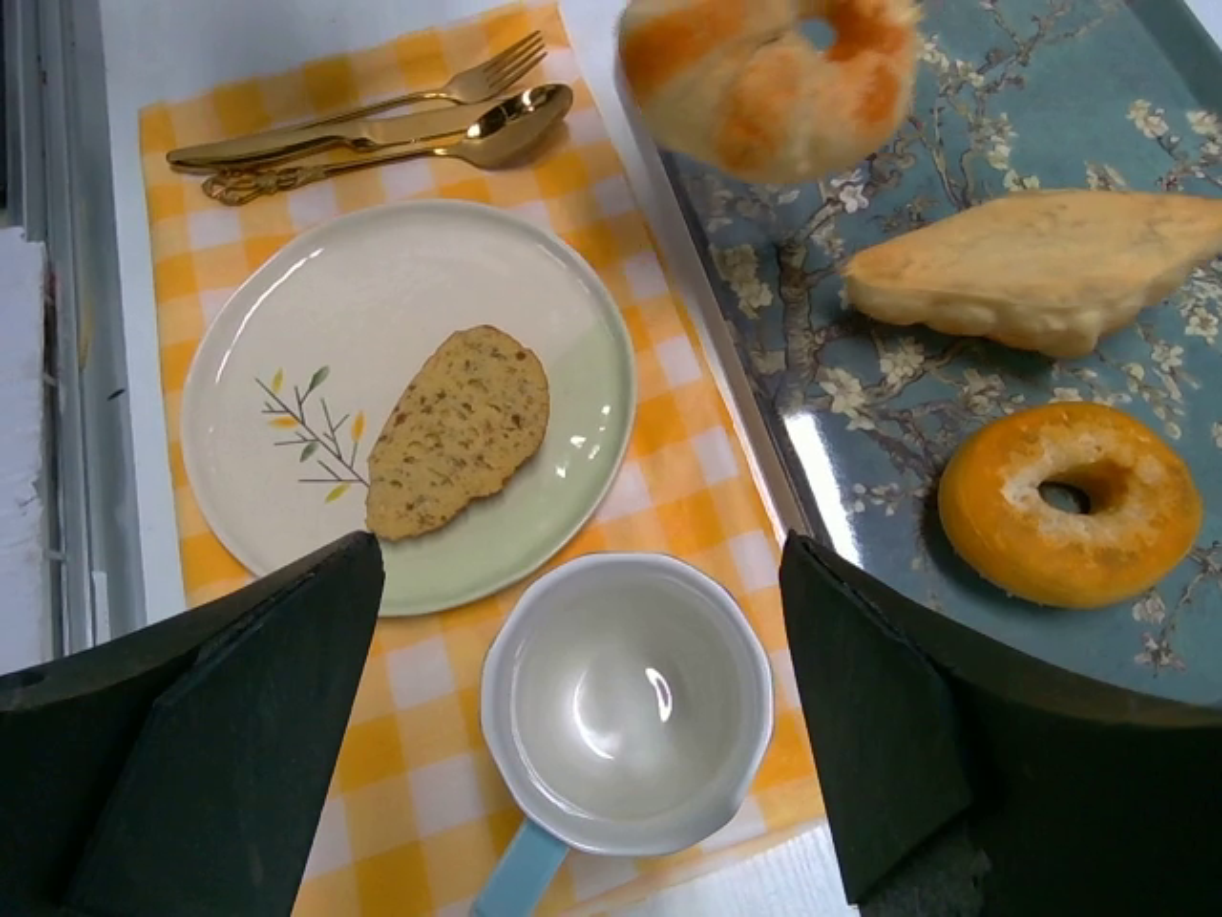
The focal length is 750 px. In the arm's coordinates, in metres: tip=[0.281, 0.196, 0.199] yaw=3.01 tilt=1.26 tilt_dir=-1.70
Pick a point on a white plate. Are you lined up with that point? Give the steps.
White plate: at (289, 363)
Spot straight below the gripper: (592, 626)
Gap right in the image ≈ -0.151 m
Gap up in the image ≈ 0.136 m
Image right, in the arm's axes = (cos(yaw), sin(yaw)) = (cos(3.01), sin(3.01)) = (-0.991, 0.131)
Image up, in the arm's axes = (-sin(yaw), cos(yaw)) = (-0.131, -0.991)
Move = gap right · image right + gap up · image up = -0.151 · (-0.991, 0.131) + 0.136 · (-0.131, -0.991) = (0.132, -0.155) m
New position = tip + move = (0.281, 0.196) + (0.132, -0.155) = (0.413, 0.041) m
Distance to move = √(0.132² + (-0.155)²) = 0.204 m
Lined up (within 0.02 m)? 0.204 ≥ 0.02, so no
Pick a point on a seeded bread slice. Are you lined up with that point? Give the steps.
Seeded bread slice: at (459, 432)
Spot straight below the gripper: (592, 626)
Gap right in the image ≈ -0.060 m
Gap up in the image ≈ 0.091 m
Image right, in the arm's axes = (cos(yaw), sin(yaw)) = (cos(3.01), sin(3.01)) = (-0.991, 0.131)
Image up, in the arm's axes = (-sin(yaw), cos(yaw)) = (-0.131, -0.991)
Move = gap right · image right + gap up · image up = -0.060 · (-0.991, 0.131) + 0.091 · (-0.131, -0.991) = (0.048, -0.098) m
New position = tip + move = (0.281, 0.196) + (0.048, -0.098) = (0.329, 0.098) m
Distance to move = √(0.048² + (-0.098)²) = 0.109 m
Lined up (within 0.02 m)? 0.109 ≥ 0.02, so no
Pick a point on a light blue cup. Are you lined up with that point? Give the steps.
Light blue cup: at (627, 700)
Spot straight below the gripper: (592, 626)
Gap right in the image ≈ 0.011 m
Gap up in the image ≈ -0.020 m
Image right, in the arm's axes = (cos(yaw), sin(yaw)) = (cos(3.01), sin(3.01)) = (-0.991, 0.131)
Image up, in the arm's axes = (-sin(yaw), cos(yaw)) = (-0.131, -0.991)
Move = gap right · image right + gap up · image up = 0.011 · (-0.991, 0.131) + (-0.020) · (-0.131, -0.991) = (-0.008, 0.021) m
New position = tip + move = (0.281, 0.196) + (-0.008, 0.021) = (0.273, 0.217) m
Distance to move = √((-0.008)² + 0.021²) = 0.022 m
Lined up (within 0.02 m)? 0.022 ≥ 0.02, so no
